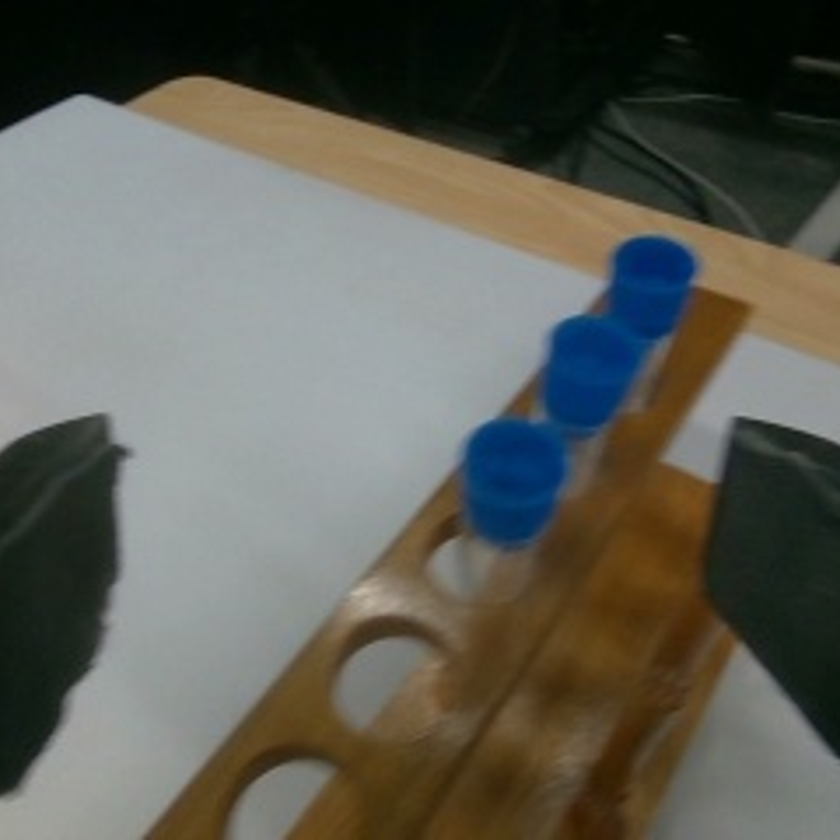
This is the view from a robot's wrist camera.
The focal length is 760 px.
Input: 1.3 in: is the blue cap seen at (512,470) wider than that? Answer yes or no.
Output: no
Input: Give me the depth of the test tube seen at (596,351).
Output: roughly 5.3 in
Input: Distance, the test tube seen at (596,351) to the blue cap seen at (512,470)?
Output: roughly 1.2 in
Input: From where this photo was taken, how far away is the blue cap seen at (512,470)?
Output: roughly 4.7 in
